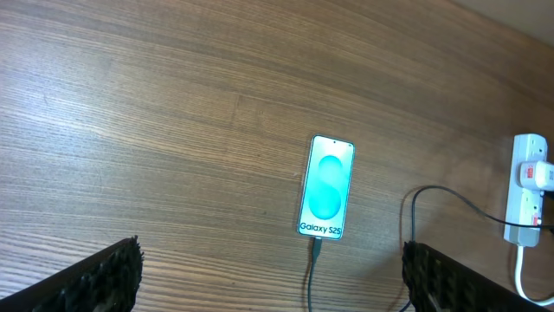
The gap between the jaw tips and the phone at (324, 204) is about 326 millimetres.
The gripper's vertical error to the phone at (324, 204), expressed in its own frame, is 171 millimetres down.
